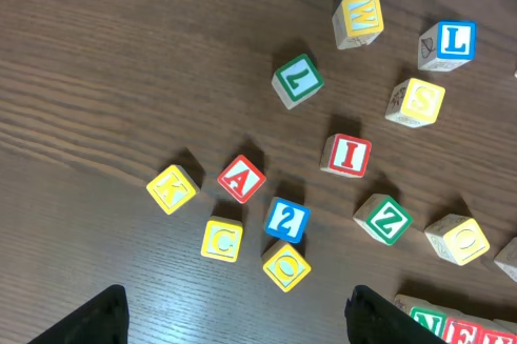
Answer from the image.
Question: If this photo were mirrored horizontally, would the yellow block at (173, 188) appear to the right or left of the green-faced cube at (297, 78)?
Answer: right

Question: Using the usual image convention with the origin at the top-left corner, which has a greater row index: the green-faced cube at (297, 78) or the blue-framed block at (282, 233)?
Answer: the blue-framed block

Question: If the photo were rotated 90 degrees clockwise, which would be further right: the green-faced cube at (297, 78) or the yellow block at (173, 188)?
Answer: the green-faced cube

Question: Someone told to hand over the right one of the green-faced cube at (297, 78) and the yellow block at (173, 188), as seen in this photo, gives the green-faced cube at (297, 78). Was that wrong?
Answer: no

